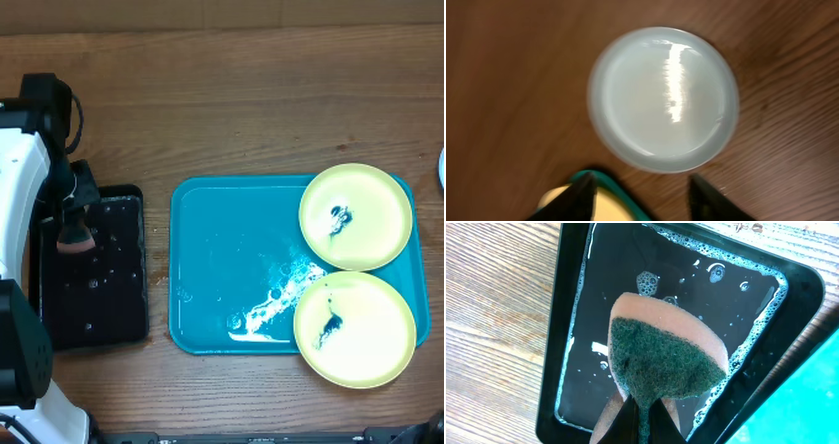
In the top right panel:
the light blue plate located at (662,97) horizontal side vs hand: right
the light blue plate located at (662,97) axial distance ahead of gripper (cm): 17.4
